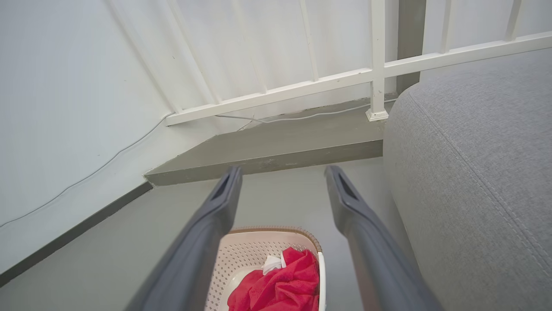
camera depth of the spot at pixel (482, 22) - 0.622 meters
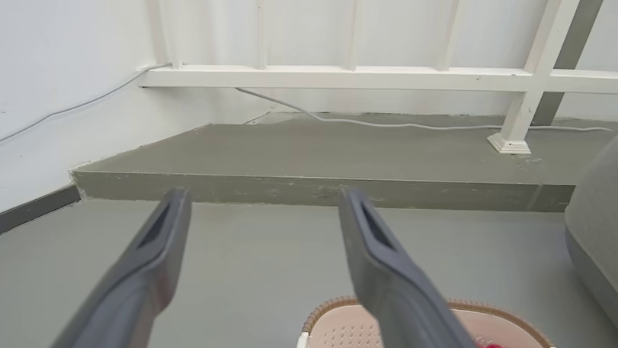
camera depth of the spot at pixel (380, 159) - 0.882 meters
